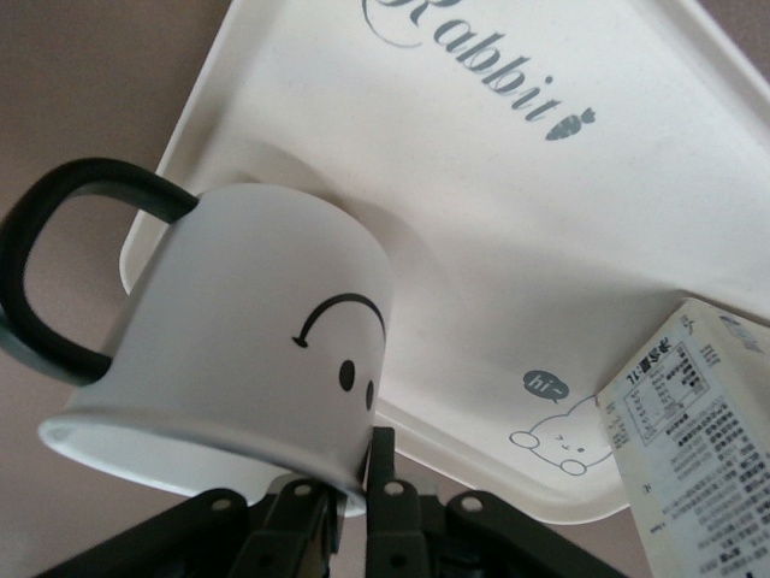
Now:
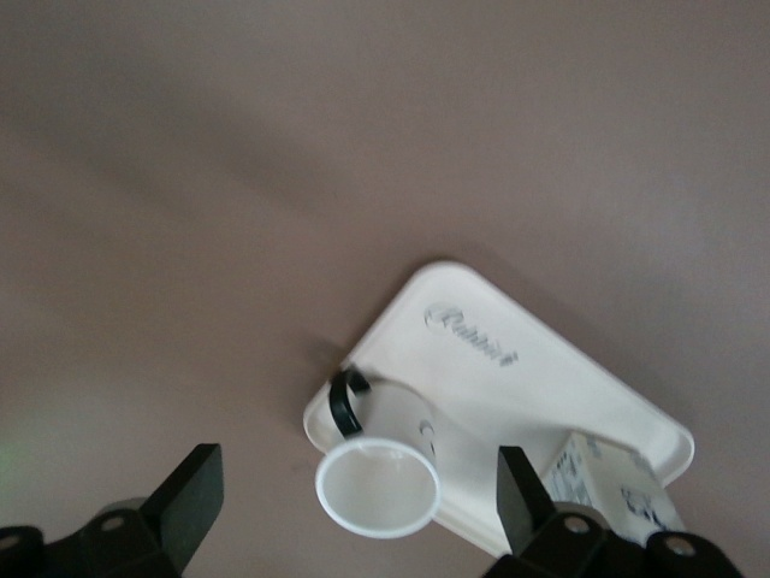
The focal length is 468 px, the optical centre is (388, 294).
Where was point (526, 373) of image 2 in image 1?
[606, 163]
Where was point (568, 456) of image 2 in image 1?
[674, 349]
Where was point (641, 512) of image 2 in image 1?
out of view
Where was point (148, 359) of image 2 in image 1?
out of view
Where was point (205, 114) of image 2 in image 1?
out of view
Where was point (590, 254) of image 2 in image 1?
out of view
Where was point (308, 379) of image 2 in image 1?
hidden
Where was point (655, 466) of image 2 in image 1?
out of view
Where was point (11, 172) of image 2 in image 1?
out of view
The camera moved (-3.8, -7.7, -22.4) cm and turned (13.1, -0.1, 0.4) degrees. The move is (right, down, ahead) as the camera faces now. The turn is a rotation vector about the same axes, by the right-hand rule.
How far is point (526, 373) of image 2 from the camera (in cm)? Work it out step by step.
Match in image 1: (606, 163)
Lens distortion: small
Corrected for the turn = (606, 163) rotated by (-13.1, 0.1, -0.4) degrees = (599, 272)
Disparity in y = 272 - 373 = -101 px
Pixels from centre = 272 - 294 = -22 px
Depth = (focal length * move down - pixels from centre * move ahead) / disparity = (468 * (-7.7) - (-22) * (-22.4)) / (-101) = (-3603.6 - 492.8) / (-101) = -4096.4 / (-101) = 40.6 cm
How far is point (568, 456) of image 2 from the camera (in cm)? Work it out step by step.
Match in image 1: (674, 349)
Lens distortion: small
Corrected for the turn = (674, 349) rotated by (-13.1, 0.1, -0.4) degrees = (692, 460)
Disparity in x = 692 - 568 = 124 px
Pixels from centre = 692 - 388 = 304 px
Depth = (focal length * move right - pixels from centre * move ahead) / disparity = (468 * (-3.8) - 304 * (-22.4)) / 124 = (-1778.4 - (-6809.6)) / 124 = 5031.2 / 124 = 40.6 cm
